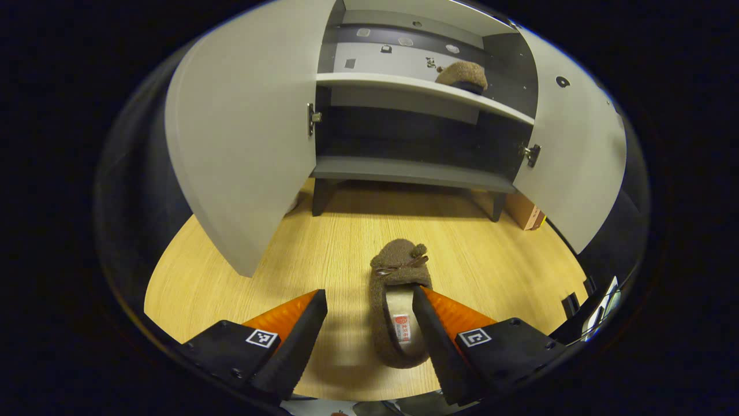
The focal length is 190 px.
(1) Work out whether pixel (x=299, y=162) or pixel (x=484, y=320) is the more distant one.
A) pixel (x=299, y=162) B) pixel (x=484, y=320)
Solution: A
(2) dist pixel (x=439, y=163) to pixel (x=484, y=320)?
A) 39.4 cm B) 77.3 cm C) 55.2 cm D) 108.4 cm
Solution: A
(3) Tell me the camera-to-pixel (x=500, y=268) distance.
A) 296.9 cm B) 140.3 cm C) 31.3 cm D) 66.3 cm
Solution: C
